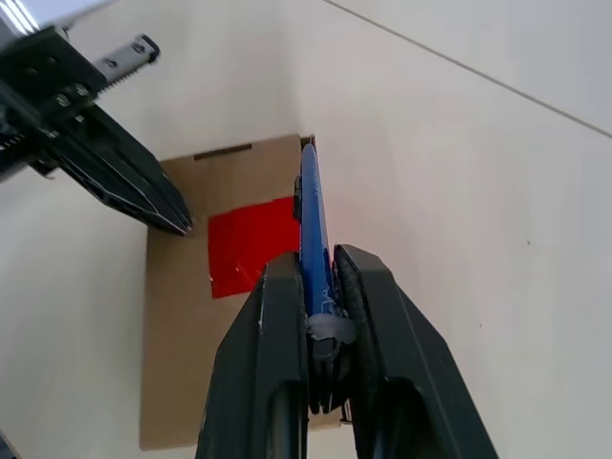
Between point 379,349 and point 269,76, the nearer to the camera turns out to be point 379,349.
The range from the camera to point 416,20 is 310 millimetres.
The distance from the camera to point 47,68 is 163 millimetres.
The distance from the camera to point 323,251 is 87 millimetres.
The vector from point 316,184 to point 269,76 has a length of 218 millimetres.
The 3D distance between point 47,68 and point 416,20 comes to 273 millimetres.
